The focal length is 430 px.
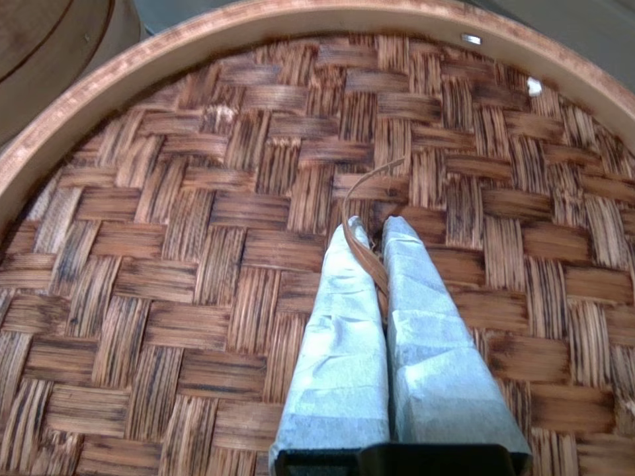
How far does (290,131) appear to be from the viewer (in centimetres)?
17.4

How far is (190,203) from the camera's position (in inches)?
6.39

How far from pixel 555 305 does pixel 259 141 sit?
12.6cm

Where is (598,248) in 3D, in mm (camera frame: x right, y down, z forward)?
(102, 4, 151)

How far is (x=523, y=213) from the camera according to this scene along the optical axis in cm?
15.7

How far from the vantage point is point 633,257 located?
0.15m

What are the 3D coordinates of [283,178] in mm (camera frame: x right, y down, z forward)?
(-13, -23, 165)

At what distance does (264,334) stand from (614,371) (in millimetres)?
118

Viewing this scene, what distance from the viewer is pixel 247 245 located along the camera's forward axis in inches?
6.05

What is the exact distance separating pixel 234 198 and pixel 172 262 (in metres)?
0.03

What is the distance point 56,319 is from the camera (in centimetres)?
14.6

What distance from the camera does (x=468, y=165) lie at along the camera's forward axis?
165mm

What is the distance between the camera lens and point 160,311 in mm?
146

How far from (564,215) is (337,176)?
0.283 feet
